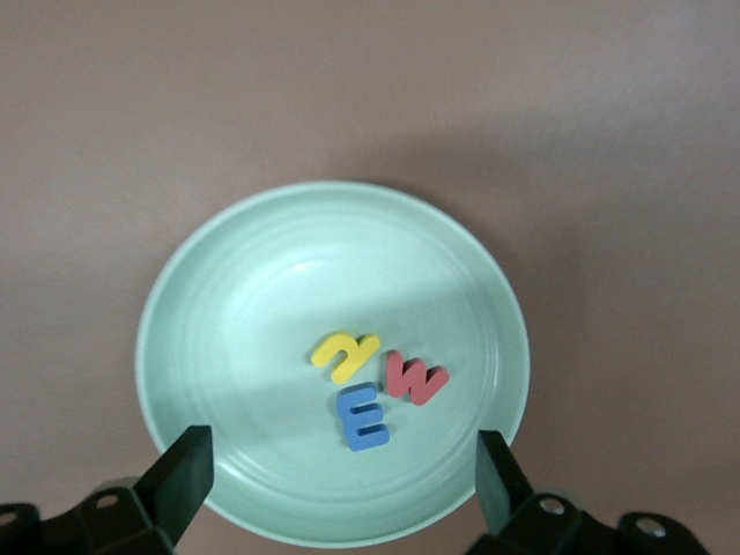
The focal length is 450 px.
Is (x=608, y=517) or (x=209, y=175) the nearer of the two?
(x=209, y=175)

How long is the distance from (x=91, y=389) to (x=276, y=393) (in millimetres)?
106

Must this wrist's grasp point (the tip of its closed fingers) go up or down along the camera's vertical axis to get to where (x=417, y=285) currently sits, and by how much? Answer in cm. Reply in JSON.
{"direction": "up", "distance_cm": 6.1}

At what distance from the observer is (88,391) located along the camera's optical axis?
25.4 cm

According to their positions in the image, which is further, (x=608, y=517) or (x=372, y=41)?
(x=608, y=517)

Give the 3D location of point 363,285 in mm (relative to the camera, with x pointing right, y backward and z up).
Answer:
(-5, -243, -1)

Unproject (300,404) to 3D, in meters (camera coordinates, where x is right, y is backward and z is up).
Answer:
(-0.042, -0.256, -0.069)

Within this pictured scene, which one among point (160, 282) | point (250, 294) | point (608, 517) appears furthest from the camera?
point (608, 517)

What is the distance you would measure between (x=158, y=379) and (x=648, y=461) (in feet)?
0.962

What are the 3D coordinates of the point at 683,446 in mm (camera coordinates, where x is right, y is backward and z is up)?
(193, -276, -102)

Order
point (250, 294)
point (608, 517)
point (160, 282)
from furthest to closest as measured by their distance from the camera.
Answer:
point (608, 517), point (250, 294), point (160, 282)

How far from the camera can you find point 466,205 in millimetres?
241

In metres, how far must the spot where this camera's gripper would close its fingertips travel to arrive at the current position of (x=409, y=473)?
0.114

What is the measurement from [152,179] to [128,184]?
0.012 m

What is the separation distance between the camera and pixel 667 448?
276 mm

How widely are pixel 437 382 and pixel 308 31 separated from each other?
0.195 m

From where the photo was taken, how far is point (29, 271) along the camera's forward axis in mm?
239

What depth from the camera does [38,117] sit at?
22.3 centimetres

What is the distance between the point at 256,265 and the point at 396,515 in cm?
16.2

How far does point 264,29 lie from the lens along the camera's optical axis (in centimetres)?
21.9

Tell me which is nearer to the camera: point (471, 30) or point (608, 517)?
point (471, 30)

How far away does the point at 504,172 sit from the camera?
238 millimetres

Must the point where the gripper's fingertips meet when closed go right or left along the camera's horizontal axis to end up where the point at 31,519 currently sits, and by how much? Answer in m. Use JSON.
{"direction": "left", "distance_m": 0.064}

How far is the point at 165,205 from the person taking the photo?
23.5 centimetres

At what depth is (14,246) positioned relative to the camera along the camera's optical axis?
0.236 m

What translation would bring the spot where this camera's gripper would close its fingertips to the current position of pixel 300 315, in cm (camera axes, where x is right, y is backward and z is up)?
(-3.0, -8.1, 4.4)

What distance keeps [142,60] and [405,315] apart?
18.6 cm
